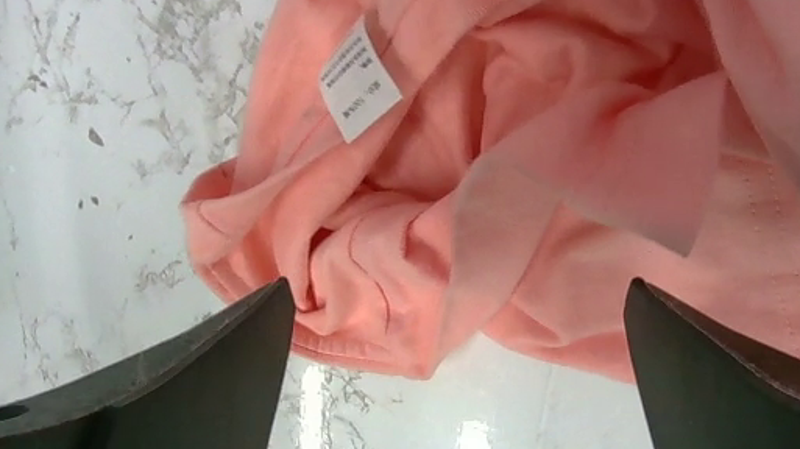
[request] Would it be wrong to say the part of the cloth @ (674, 58) is in the right half of the picture?
[reply] no
[request] Should a rope on the cloth @ (674, 58) be pulled rightwards to centre it in the frame?
[reply] no
